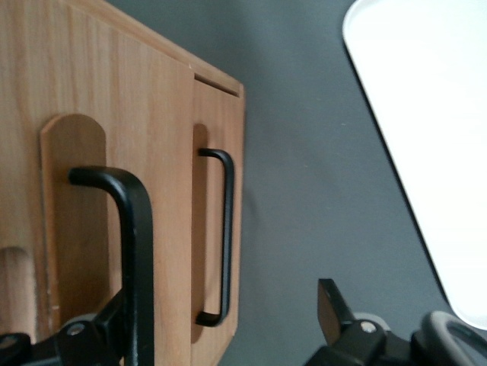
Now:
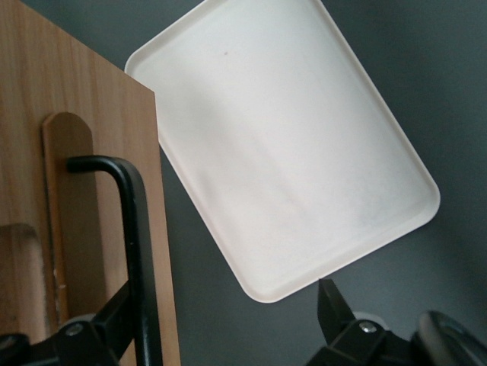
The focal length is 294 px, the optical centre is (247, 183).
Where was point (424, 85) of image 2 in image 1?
out of view
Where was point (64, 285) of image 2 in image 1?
moved
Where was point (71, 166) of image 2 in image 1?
moved
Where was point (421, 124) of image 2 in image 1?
out of view
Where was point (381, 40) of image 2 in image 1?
out of view
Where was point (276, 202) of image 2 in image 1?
out of view
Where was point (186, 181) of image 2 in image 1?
[398, 167]
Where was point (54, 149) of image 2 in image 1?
moved
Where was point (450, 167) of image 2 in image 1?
out of view
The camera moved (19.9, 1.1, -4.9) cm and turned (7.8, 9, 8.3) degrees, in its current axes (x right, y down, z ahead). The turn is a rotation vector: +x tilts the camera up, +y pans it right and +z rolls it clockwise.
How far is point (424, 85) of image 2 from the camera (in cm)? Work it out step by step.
In image 1: out of view, so can't triangulate
Estimated depth ~ 35.1 cm
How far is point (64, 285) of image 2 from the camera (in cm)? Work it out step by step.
In image 1: it moved, so can't triangulate
Estimated depth ~ 13.0 cm
